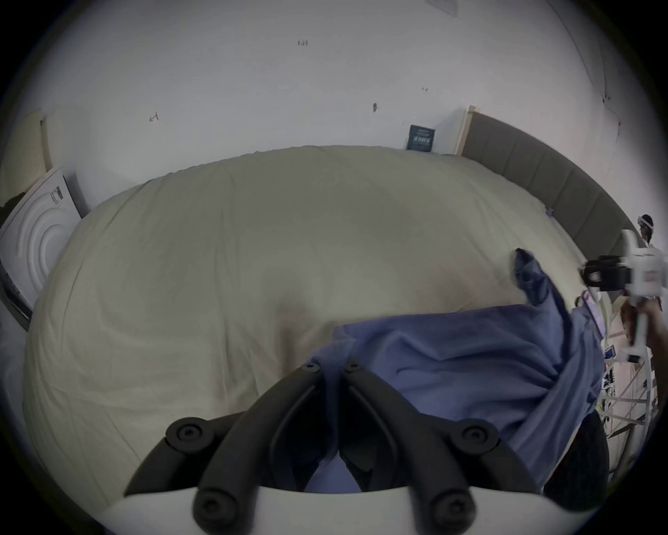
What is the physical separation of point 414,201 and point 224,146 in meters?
0.777

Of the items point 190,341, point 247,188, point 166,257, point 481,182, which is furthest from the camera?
point 481,182

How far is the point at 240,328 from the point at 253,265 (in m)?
0.091

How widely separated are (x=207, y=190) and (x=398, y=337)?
20.40 inches

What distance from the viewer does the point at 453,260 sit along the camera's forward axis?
0.286 meters

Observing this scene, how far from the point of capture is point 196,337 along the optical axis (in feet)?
0.581

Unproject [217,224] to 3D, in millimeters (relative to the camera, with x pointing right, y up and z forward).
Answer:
(-210, 79, 311)

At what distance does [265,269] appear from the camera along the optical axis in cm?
24.9

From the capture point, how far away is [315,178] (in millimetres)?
450

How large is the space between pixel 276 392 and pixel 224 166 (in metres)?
0.704

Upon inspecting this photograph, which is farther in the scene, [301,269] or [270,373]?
[301,269]

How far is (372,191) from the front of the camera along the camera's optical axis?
1.369 ft

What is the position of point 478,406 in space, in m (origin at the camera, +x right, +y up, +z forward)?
(0.140, -0.134, 0.126)

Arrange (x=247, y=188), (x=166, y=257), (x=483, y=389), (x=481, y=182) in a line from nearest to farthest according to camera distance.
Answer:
(x=483, y=389) < (x=166, y=257) < (x=247, y=188) < (x=481, y=182)

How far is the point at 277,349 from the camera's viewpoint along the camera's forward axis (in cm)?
18.2

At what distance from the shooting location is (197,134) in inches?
22.25

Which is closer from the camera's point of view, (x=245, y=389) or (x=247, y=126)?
(x=245, y=389)

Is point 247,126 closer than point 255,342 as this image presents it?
No

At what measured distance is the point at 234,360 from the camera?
16.9 cm

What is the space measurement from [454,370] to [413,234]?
229mm

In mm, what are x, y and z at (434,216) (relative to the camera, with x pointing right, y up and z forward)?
(207, 108, 369)

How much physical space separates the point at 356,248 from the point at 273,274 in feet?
0.405

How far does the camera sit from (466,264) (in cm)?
28.2
